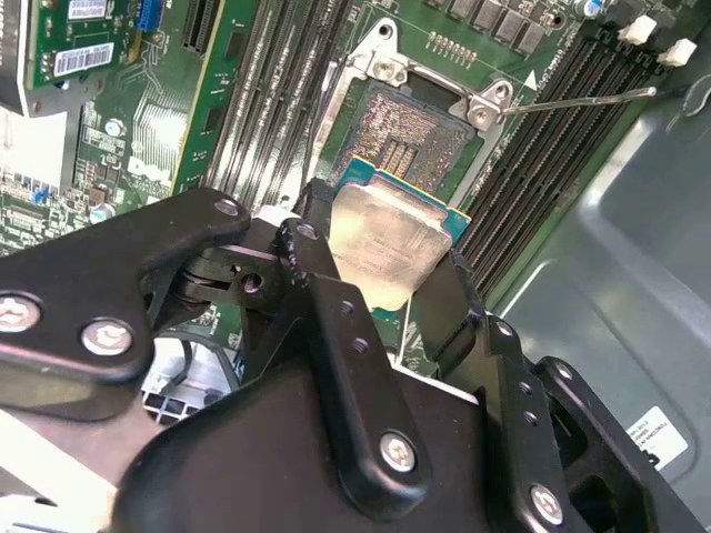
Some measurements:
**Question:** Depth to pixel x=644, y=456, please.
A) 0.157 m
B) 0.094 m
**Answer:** B) 0.094 m

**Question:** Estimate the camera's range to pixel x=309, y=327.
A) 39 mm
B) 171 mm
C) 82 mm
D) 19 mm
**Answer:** C) 82 mm

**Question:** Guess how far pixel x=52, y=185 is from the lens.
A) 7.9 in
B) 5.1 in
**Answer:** A) 7.9 in

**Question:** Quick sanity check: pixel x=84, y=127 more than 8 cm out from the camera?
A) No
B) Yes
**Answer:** B) Yes

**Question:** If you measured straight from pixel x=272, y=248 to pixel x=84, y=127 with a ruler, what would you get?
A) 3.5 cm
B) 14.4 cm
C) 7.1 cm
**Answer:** B) 14.4 cm

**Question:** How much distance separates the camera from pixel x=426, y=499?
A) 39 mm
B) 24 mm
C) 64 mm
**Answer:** C) 64 mm

